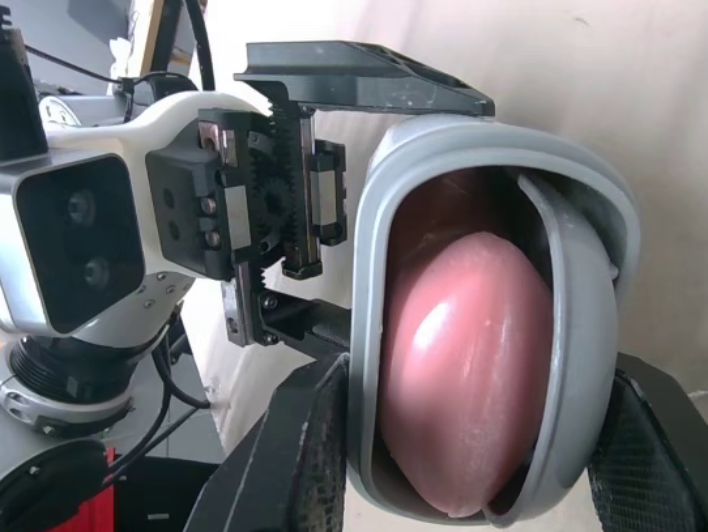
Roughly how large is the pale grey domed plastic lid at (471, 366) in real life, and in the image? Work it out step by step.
Actual size ≈ 6.4 cm
Edges: (440, 522), (519, 127)
Size in pixels = sqrt((519 - 440)^2 + (522 - 127)^2) = 403 px
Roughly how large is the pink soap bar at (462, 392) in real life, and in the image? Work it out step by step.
Actual size ≈ 4.2 cm
Edges: (453, 515), (475, 232)
Size in pixels = sqrt((475 - 453)^2 + (515 - 232)^2) = 284 px
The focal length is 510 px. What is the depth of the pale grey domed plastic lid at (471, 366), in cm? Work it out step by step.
Depth = focal length * actual size / size in pixels = 510 * 6.4 / 403 = 8.1 cm
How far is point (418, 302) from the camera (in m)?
0.07
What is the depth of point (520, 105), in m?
0.18
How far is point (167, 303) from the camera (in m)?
0.28
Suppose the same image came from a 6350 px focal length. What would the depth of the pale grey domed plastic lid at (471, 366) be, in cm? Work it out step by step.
Depth = focal length * actual size / size in pixels = 6350 * 6.4 / 403 = 100.8 cm
